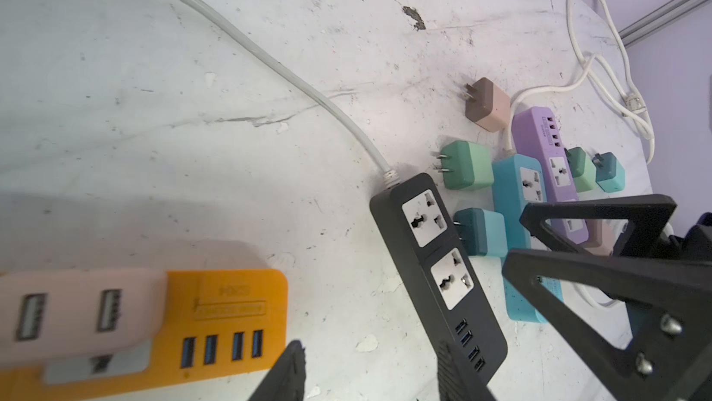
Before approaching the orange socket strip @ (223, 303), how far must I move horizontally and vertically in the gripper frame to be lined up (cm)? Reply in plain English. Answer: The in-plane displacement from the gripper axis to the orange socket strip @ (223, 303) amounts to 7.8 centimeters to the left and 2.8 centimeters down.
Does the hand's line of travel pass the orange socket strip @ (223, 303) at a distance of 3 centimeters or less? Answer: No.
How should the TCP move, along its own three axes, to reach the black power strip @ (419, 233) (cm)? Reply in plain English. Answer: The hand-frame displacement from the fingertips to the black power strip @ (419, 233) is 3.5 centimeters to the right, 3.8 centimeters down and 12.4 centimeters forward.
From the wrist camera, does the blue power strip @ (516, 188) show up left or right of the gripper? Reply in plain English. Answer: In this image, the blue power strip @ (516, 188) sits on the gripper's right.
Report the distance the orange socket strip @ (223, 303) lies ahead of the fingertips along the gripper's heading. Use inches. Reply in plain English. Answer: The axial distance from the jaws to the orange socket strip @ (223, 303) is 2.0 inches.
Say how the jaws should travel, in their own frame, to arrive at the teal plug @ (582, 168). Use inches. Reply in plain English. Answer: The TCP reaches the teal plug @ (582, 168) after a tool-frame translation of 10.9 inches to the right, 2.3 inches down and 11.5 inches forward.
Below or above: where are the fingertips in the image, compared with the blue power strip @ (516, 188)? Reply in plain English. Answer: In the image, the fingertips are below the blue power strip @ (516, 188).
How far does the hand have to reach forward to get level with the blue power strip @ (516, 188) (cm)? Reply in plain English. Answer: Ignoring sideways offset, the blue power strip @ (516, 188) is ahead of the fingertips along the gripper's axis by 20.6 centimeters.
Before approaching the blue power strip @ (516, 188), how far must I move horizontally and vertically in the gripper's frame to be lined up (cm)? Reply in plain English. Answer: The in-plane displacement from the gripper axis to the blue power strip @ (516, 188) amounts to 14.7 centimeters to the right and 4.3 centimeters down.
